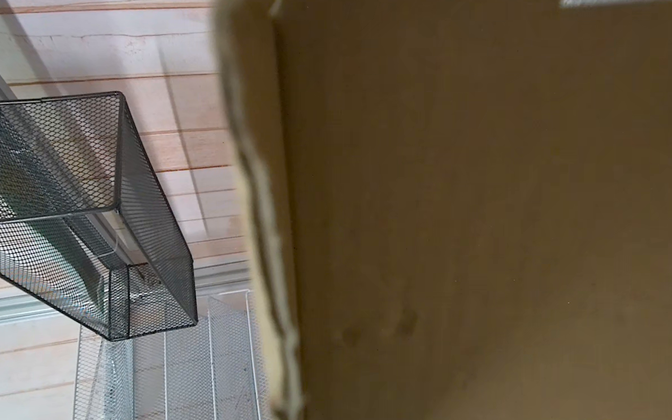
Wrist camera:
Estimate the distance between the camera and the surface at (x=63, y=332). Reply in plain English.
The camera is 24.8 inches from the surface at (x=63, y=332).
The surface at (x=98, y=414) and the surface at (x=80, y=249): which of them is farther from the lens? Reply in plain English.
That's the surface at (x=98, y=414).
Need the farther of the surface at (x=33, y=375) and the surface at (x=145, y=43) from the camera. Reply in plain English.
The more distant is the surface at (x=33, y=375).
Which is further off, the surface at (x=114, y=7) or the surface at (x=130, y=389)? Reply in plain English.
The surface at (x=130, y=389) is farther.
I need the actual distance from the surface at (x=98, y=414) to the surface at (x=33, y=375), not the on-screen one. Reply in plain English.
Approximately 6.7 inches.
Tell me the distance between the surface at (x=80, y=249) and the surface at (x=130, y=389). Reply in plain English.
I get 11.8 inches.
